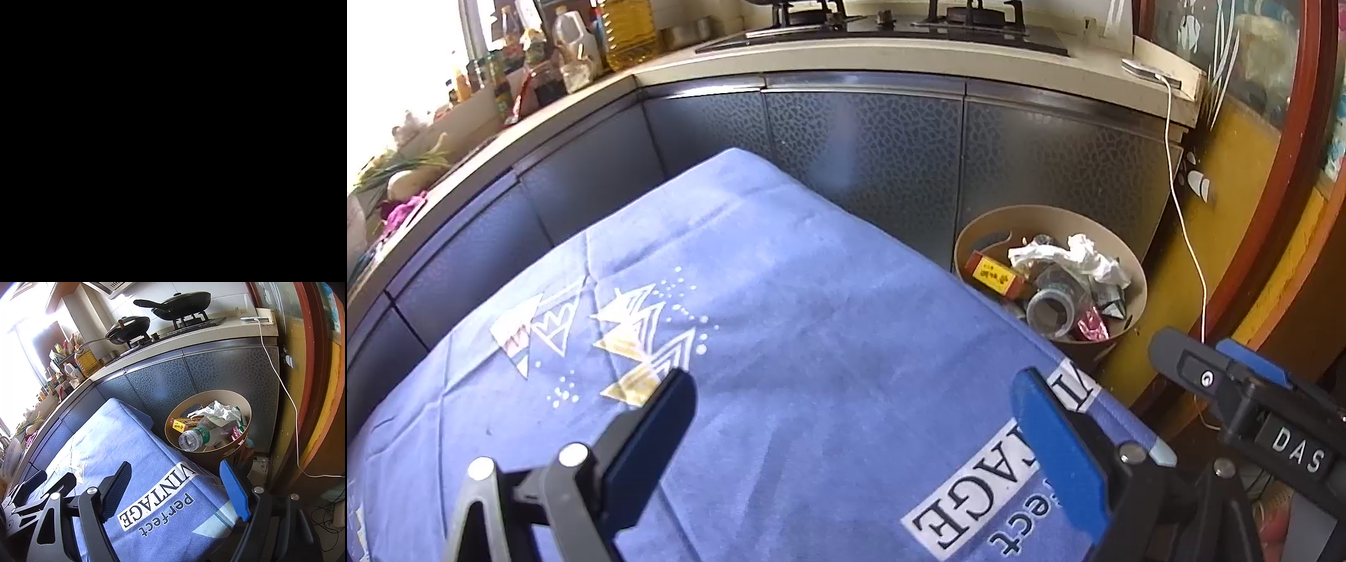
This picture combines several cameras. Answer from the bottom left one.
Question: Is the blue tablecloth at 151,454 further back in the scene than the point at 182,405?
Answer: No

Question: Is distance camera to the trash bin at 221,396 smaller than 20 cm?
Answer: No

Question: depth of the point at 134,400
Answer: It's roughly 86.1 cm from the lens.

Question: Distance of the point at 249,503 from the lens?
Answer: That's 6.1 cm.

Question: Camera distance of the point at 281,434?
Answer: The point at 281,434 sits about 46.5 cm away.

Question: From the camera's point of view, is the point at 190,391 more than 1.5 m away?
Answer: No

